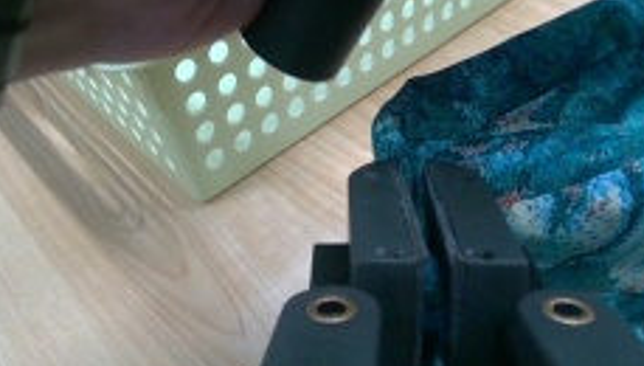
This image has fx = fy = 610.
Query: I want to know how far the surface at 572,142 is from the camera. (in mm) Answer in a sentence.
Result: The camera depth at the surface at 572,142 is 129 mm.
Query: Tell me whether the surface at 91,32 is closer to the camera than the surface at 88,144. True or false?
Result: true
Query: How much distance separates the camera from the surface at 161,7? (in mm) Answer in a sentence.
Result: The surface at 161,7 lies at roughly 95 mm from the camera.
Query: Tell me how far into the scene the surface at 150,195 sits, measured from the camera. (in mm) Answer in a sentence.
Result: The photo places the surface at 150,195 at a depth of 285 mm.
